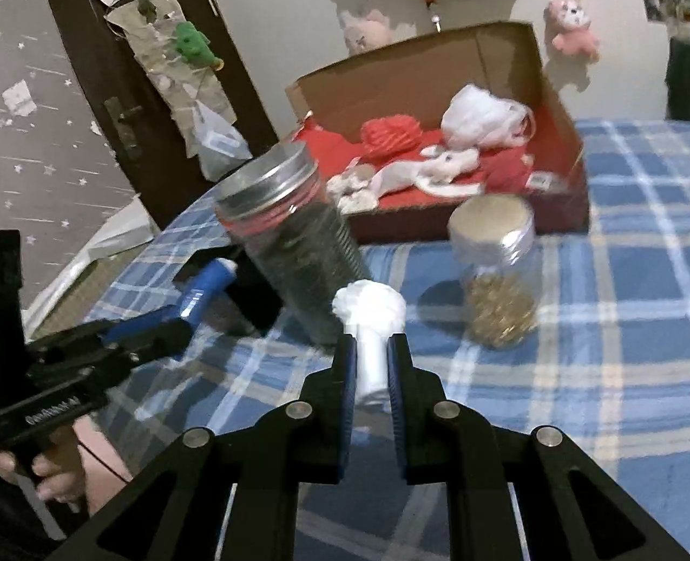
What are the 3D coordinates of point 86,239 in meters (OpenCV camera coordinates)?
(-0.817, -0.112, 0.814)

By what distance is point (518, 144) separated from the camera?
0.326m

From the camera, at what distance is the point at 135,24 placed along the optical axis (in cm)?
81.2

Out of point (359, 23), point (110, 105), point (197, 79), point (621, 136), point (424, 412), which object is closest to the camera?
point (424, 412)

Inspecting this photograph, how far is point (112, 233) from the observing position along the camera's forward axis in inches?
34.96

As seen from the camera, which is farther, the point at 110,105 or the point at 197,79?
the point at 197,79

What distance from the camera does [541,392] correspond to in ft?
0.468

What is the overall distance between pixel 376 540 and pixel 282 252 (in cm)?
15.1

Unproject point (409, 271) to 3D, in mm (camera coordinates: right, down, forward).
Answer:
(48, -7, 249)

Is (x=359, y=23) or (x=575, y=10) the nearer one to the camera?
(x=575, y=10)

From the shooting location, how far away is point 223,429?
0.682ft

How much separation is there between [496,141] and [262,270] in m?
0.286

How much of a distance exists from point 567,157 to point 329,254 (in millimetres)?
210

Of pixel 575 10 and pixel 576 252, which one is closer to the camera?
pixel 576 252

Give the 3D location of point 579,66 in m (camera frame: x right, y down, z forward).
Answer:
(0.833, -0.762, 0.791)

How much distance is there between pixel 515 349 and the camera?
168 millimetres

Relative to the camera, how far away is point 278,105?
1482mm

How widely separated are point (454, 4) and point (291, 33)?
714 mm

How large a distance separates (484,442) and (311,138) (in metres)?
0.499

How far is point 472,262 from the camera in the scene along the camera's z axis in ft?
0.474

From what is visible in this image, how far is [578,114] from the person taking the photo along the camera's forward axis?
0.925 m

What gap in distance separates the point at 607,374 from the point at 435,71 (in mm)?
415

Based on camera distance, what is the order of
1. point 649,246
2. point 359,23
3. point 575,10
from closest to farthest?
point 649,246, point 575,10, point 359,23
